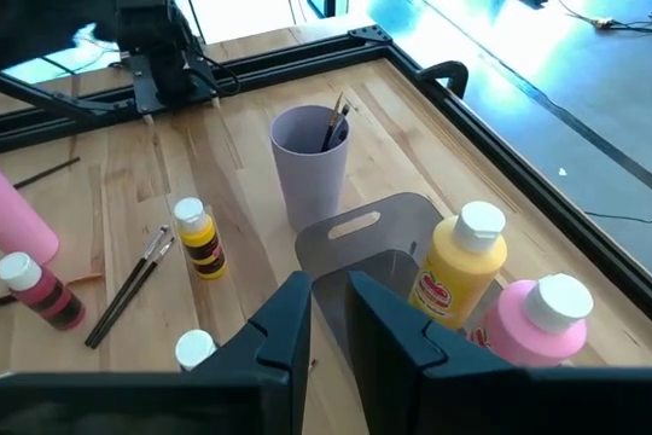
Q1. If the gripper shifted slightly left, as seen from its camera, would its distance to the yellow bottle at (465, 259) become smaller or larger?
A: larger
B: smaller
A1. A

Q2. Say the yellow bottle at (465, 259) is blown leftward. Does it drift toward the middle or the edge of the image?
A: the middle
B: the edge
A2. A

